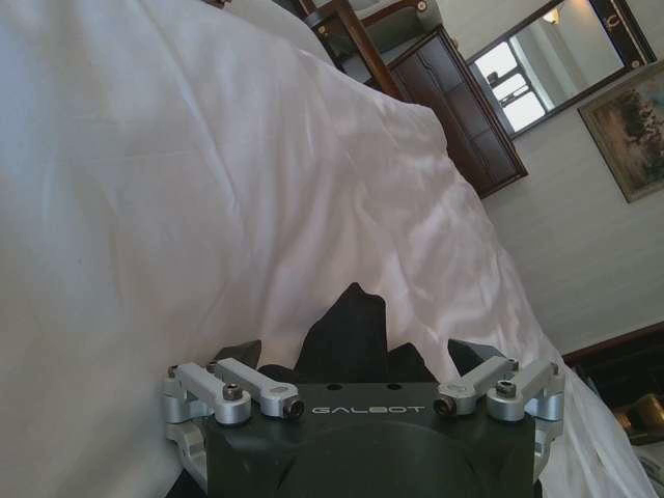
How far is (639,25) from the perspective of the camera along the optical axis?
2.665 meters

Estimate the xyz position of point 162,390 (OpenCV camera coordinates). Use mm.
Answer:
(-59, 47, 141)

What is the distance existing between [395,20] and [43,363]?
288.9 cm

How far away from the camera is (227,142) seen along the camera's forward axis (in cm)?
20.7

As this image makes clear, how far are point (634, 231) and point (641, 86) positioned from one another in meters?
1.008

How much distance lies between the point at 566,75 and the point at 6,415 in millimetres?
3469

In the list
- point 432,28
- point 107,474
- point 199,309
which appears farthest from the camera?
point 432,28

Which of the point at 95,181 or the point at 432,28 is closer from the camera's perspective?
the point at 95,181

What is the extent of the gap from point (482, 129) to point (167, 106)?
2.837 m

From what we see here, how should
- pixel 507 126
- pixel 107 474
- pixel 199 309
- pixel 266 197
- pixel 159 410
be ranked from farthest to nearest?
pixel 507 126 → pixel 266 197 → pixel 199 309 → pixel 159 410 → pixel 107 474

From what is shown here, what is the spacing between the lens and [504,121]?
9.965 ft

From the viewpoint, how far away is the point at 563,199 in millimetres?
3085

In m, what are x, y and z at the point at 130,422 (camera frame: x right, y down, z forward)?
(-0.064, 0.053, 0.128)

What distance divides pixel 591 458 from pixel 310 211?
0.962 meters

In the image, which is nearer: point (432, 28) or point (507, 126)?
point (432, 28)

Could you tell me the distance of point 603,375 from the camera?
3141mm

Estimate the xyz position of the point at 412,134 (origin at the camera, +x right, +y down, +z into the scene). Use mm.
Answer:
(157, -242, 825)

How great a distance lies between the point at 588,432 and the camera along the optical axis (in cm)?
111.4

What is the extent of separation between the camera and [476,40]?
9.687 ft

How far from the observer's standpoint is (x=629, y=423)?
2161 millimetres

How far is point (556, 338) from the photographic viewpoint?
3.379 metres

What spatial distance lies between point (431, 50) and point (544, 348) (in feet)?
7.217

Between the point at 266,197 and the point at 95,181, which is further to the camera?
the point at 266,197
